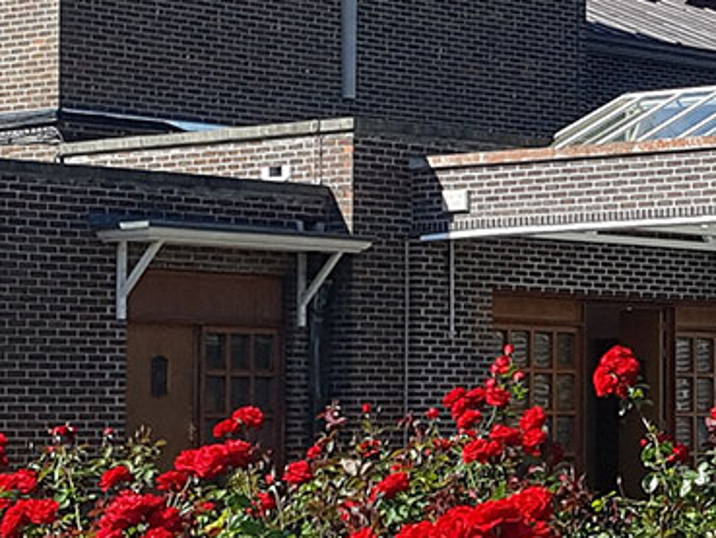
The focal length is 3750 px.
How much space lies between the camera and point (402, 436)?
2357 centimetres

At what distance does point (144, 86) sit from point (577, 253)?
4.85 meters

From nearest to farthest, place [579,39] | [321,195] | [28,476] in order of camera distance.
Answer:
[28,476], [321,195], [579,39]

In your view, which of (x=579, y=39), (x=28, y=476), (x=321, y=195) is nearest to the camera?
(x=28, y=476)

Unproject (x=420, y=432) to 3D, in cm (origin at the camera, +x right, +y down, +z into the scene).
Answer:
(23, 60, 1381)

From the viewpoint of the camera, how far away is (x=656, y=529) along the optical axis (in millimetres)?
8224

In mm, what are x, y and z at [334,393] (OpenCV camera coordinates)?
(-156, 861, 26184)

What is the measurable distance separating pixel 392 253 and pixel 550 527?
1887cm

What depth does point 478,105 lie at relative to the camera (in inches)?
1308

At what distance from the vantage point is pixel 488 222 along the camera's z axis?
1017 inches

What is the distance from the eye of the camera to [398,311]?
26398 millimetres

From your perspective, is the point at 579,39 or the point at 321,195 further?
the point at 579,39

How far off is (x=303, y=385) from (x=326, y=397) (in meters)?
0.20

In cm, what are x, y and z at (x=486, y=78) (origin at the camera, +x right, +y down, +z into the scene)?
(113, -169, 3338)

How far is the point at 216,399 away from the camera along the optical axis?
25.9m

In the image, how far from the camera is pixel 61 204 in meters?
24.6

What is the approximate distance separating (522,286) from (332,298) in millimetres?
1716

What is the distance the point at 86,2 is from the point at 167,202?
5553 mm

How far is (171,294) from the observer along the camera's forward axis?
25498mm

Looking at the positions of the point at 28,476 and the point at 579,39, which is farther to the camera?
the point at 579,39

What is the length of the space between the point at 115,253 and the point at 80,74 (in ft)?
17.9

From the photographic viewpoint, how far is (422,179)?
2650 cm
